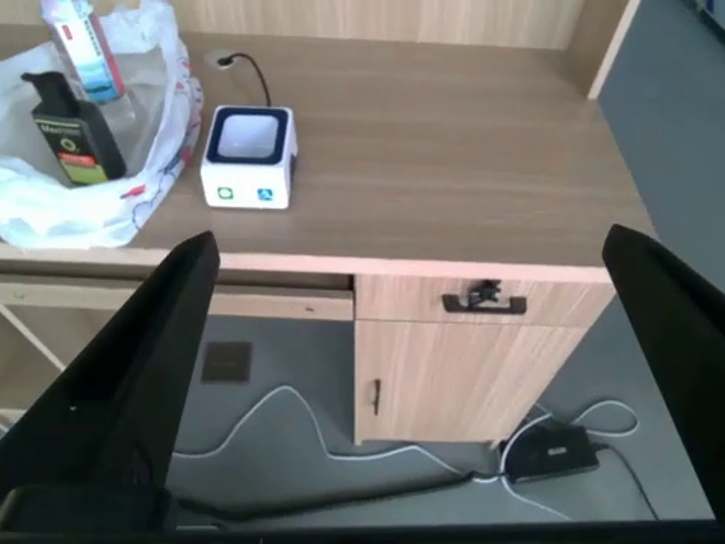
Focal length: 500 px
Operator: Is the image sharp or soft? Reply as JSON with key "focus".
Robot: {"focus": "soft"}
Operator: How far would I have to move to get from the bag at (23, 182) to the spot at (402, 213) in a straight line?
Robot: Somewhere around 40.0 cm.
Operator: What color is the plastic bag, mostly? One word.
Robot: White
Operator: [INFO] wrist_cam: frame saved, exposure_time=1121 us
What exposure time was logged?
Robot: The logged exposure time was 1121 us.
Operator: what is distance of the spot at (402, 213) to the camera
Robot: Close to 60.3 cm.
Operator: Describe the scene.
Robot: A wood-look desk stands on a grey floor, with a white plastic bag holding bottles and a small white device with a dark-rimmed top on it. Below the desktop are a drawer and a cupboard door, with cables and a black box on the floor. Dark gripper fingers reach in from both sides.
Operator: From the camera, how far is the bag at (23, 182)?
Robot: Approximately 48.2 cm.
